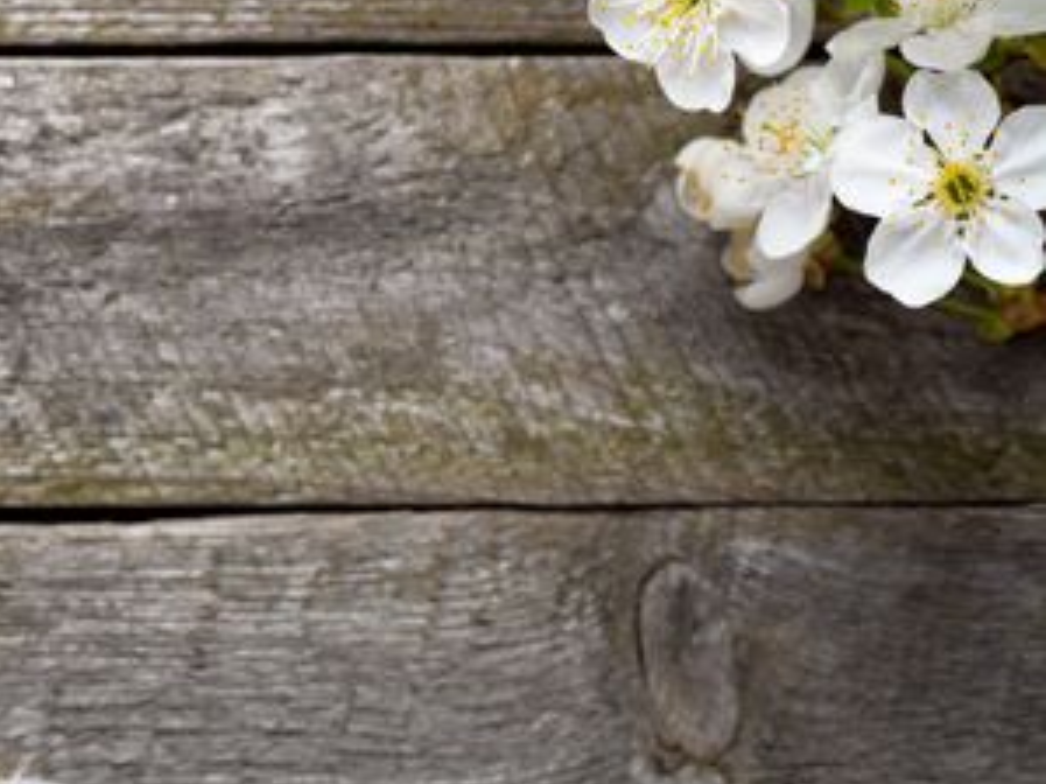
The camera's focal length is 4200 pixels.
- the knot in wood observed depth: 20.6 inches
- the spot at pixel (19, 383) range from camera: 20.6 inches
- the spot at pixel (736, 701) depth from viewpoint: 20.6 inches
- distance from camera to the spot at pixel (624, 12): 19.6 inches
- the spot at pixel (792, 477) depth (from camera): 20.7 inches
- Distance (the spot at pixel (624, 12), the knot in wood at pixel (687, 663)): 3.3 inches
